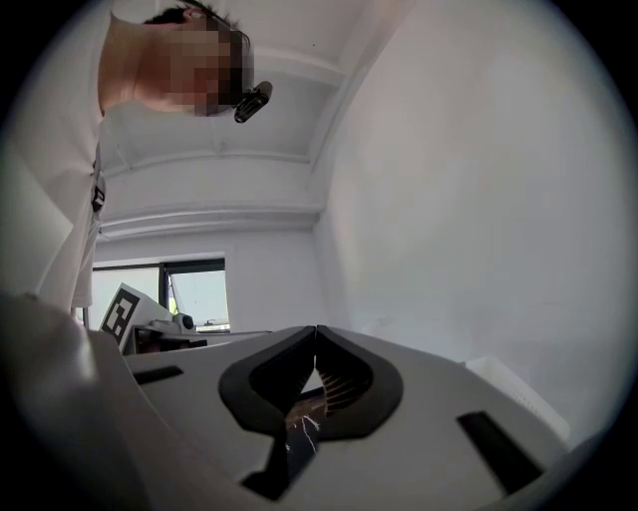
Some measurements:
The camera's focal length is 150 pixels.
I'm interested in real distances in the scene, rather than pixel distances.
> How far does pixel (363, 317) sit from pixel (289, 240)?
1.24 m
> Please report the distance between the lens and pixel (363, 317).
1.07 m
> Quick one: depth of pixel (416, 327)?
0.64 m
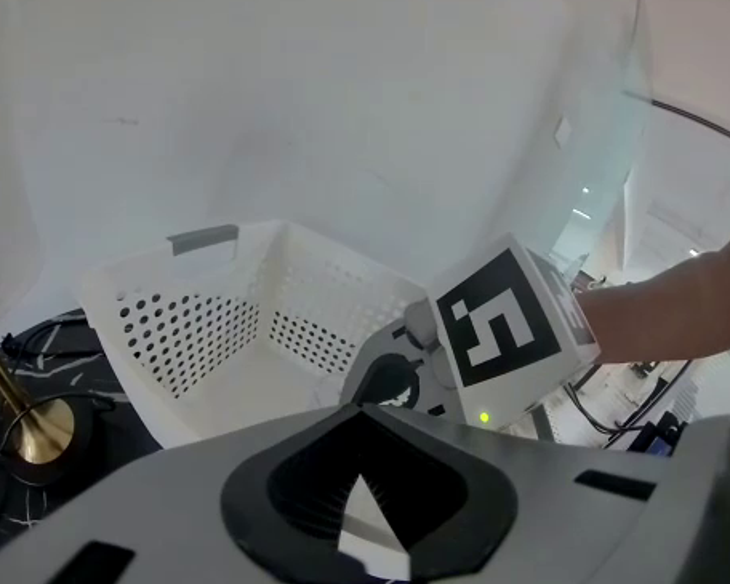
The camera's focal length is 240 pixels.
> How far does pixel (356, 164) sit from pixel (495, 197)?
0.46 m
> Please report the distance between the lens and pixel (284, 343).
0.38 m
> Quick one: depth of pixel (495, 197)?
0.63 m
